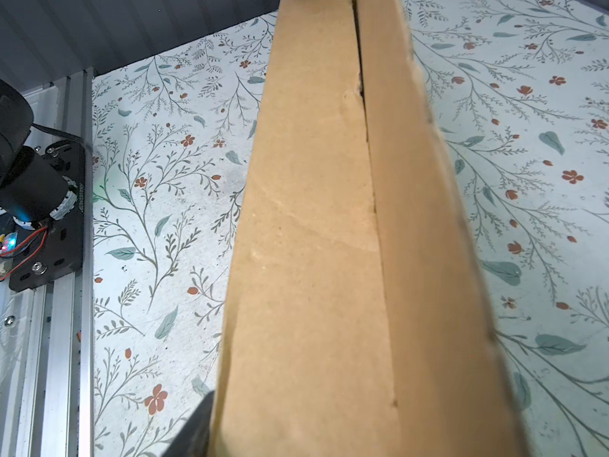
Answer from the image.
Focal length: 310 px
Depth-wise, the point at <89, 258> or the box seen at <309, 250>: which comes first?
That's the box seen at <309, 250>.
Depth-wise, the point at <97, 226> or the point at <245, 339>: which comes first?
That's the point at <245, 339>.
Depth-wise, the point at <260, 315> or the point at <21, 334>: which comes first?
That's the point at <260, 315>.
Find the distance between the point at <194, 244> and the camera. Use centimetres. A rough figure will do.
About 32 cm.
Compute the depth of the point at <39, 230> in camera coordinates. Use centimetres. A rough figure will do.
34 cm.
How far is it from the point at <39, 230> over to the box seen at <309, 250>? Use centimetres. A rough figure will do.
My estimate is 38 cm.
